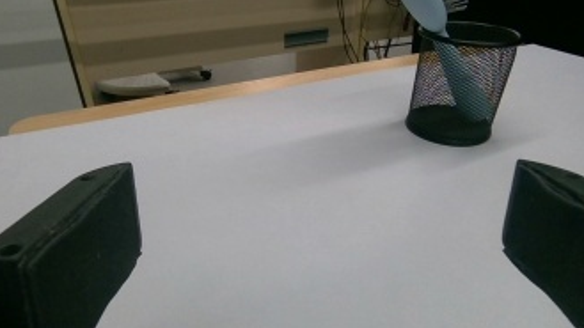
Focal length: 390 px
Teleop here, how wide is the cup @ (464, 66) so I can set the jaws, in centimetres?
7.5 cm
